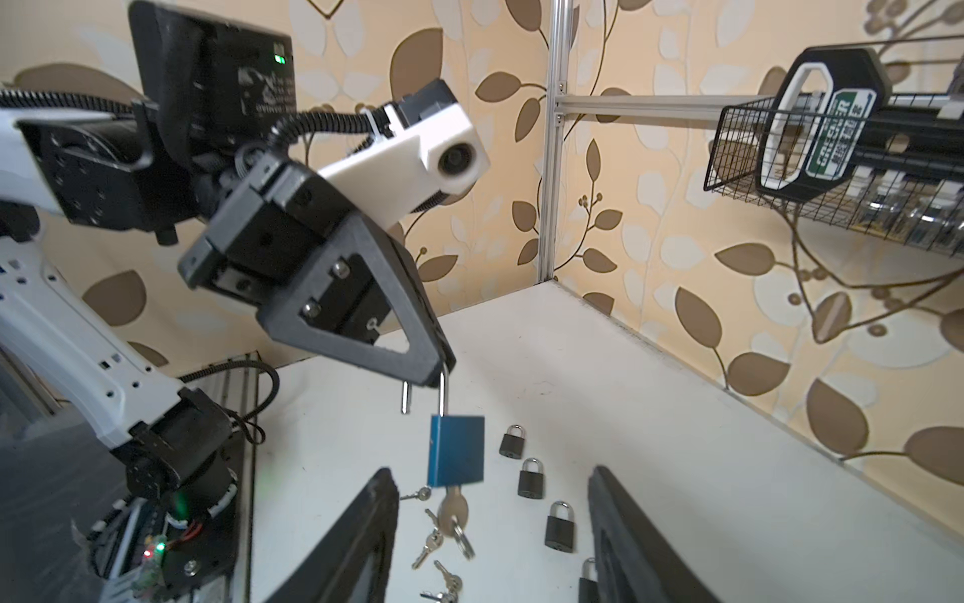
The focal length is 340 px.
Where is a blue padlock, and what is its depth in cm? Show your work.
Pixel: (455, 451)
Edge pixels: (430, 430), (484, 433)
Size in the image = √((484 − 430)² + (433 − 430)²) = 54 px
Actual size ≈ 2.2 cm
Distance = focal length × actual size / size in the image = 340 × 2.2 / 54 = 13.9 cm
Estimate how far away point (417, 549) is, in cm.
38.7
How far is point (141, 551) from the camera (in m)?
0.371
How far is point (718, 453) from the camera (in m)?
0.487
